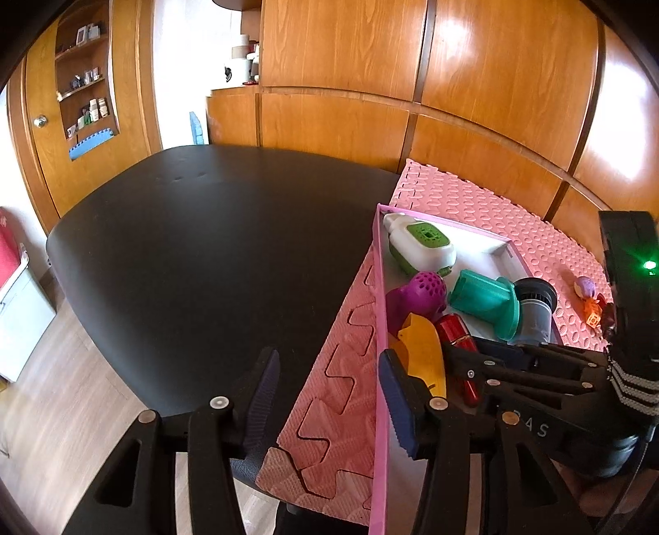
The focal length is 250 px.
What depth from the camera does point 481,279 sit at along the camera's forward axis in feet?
0.621

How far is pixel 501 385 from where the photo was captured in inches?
3.54

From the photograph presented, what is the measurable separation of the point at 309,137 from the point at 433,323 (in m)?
0.551

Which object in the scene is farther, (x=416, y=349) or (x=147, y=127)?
(x=147, y=127)

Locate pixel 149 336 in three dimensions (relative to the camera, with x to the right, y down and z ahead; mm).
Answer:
(-170, 46, 194)

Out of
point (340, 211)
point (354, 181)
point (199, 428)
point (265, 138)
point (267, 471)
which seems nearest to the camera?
point (199, 428)

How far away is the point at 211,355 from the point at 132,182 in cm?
57.7

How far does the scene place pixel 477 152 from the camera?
41.3 cm

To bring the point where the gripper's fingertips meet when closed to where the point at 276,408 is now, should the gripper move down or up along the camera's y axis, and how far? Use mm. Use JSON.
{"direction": "down", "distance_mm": 46}

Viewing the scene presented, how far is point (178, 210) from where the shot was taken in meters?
0.348

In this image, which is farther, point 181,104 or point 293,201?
point 181,104

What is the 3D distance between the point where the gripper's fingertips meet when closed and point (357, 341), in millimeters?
59

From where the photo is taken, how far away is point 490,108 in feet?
1.092

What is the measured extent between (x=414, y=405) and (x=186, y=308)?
218mm

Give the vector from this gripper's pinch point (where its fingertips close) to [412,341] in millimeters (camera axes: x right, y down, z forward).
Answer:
(54, 0, 24)

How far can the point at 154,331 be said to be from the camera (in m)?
0.199

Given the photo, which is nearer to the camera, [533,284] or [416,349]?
[416,349]

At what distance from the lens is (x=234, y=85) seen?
539 millimetres

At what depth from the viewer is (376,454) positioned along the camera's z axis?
0.115 m

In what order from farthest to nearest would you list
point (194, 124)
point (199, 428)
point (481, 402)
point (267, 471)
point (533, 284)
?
point (194, 124)
point (533, 284)
point (267, 471)
point (481, 402)
point (199, 428)

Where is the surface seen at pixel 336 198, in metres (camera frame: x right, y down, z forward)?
(0.013, -0.135, 0.371)

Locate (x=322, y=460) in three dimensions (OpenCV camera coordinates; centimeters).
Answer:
(-0.3, 10.4, 12.7)

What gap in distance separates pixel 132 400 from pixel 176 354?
0.781 metres

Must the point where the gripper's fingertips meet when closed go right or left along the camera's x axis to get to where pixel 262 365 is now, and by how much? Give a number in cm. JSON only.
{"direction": "left", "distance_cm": 2.8}

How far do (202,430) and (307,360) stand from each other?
12.3cm

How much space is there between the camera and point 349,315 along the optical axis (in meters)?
0.202
